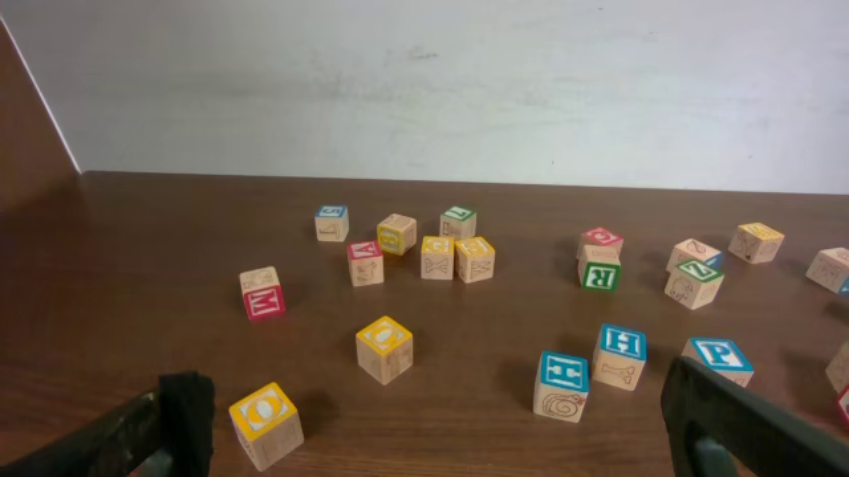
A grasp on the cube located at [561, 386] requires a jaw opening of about 3.2 centimetres.
